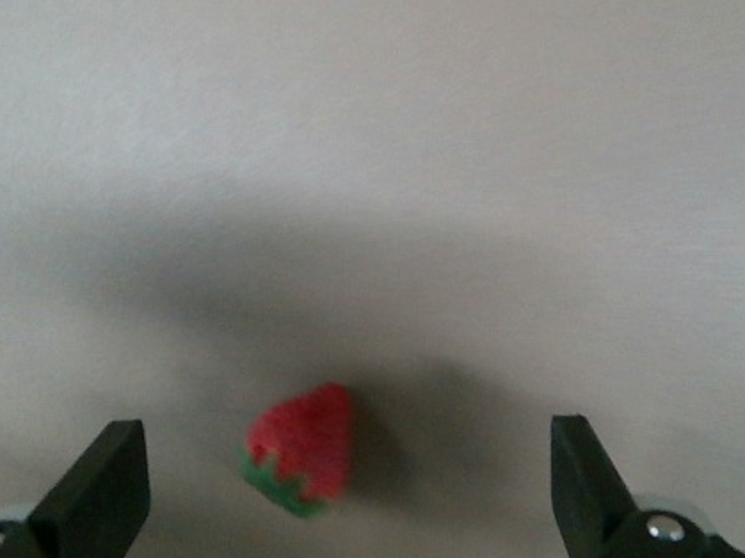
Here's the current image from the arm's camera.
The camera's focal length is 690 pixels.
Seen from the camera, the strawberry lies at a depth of 19.2 centimeters.
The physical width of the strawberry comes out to 3.0 centimeters.
